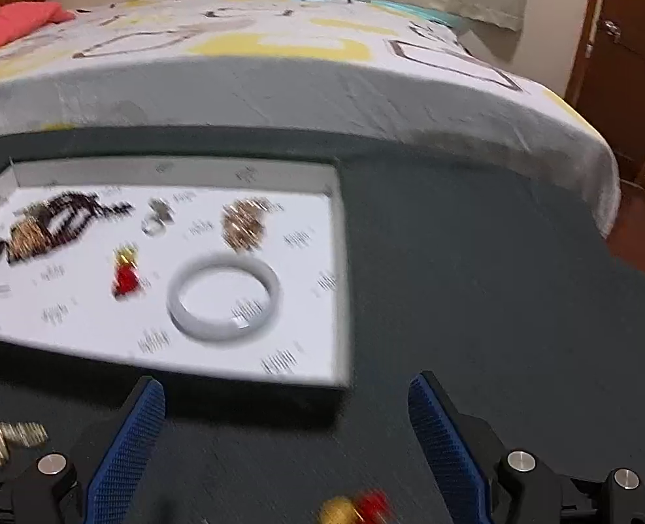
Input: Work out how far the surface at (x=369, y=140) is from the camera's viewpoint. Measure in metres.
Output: About 0.463 m.
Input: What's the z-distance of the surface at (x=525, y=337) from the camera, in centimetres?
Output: About 24.8 cm.
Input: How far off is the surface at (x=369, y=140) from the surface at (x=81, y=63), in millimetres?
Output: About 464 mm.
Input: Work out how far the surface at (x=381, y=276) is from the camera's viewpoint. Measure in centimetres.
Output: About 28.0 cm.
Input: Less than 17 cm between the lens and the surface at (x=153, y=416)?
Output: Yes.
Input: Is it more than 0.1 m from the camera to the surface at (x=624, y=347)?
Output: Yes.
